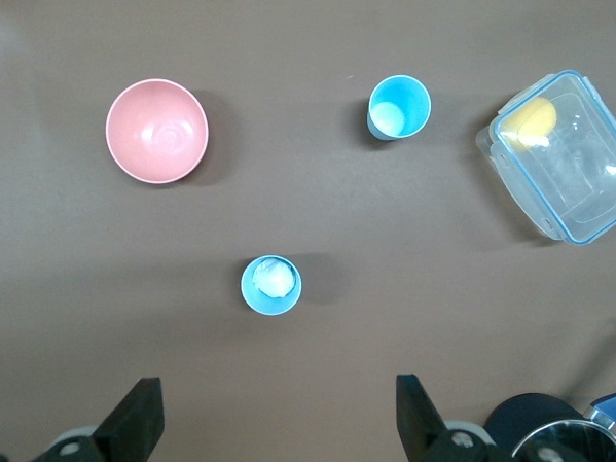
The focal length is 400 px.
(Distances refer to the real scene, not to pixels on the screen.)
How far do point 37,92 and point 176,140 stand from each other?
0.216 meters

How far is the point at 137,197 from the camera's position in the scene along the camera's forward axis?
57.8 centimetres

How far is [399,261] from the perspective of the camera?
23.04 inches

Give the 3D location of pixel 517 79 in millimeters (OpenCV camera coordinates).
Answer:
(302, -217, 571)

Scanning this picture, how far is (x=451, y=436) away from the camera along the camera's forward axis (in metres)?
0.105

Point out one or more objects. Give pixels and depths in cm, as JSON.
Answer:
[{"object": "brighter blue cup", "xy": [398, 106], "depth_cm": 56.7}]

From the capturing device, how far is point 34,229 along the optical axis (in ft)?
1.899

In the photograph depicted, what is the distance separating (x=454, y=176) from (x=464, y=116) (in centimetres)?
8.7

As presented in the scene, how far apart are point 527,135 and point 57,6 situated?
0.669 meters

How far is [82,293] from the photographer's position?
0.585 metres

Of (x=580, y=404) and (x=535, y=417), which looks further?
(x=580, y=404)

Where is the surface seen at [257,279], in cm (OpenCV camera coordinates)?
(-7.2, 6.9, 56.4)

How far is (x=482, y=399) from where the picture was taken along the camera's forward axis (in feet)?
1.962

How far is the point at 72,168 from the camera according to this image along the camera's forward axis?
0.575m

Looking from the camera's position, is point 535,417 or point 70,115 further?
point 70,115

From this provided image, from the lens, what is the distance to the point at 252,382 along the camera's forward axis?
1.949 ft

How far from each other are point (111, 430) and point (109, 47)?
23.56 inches
